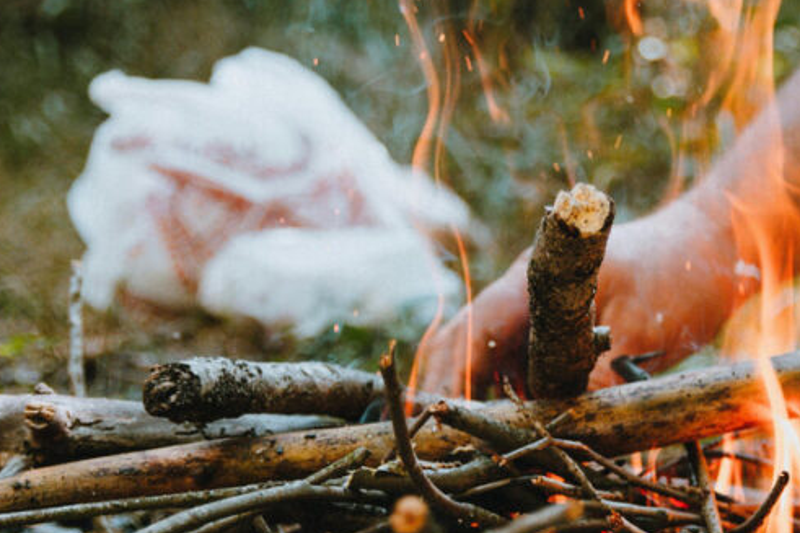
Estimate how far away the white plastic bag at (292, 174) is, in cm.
179.6
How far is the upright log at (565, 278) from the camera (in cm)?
97.1
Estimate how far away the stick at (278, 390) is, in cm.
98.1
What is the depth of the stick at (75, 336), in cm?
111.4
